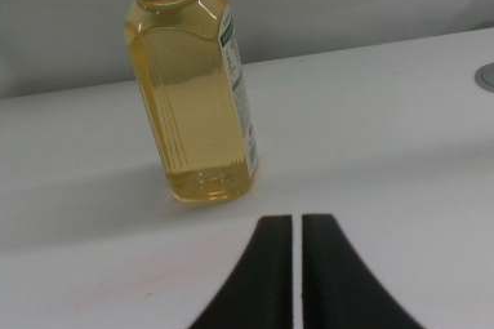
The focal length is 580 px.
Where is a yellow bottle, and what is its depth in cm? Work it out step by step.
Position in the image: (188, 63)
Endpoints: (129, 50), (233, 29)
Size in the image = √((233 - 129)² + (50 - 29)²) = 106 px
Physical size ≈ 6.1 cm
Depth = focal length × physical size / size in the image = 580 × 6.1 / 106 = 33.4 cm
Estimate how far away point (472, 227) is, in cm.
34.1
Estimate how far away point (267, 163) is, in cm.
42.6
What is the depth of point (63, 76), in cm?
58.4
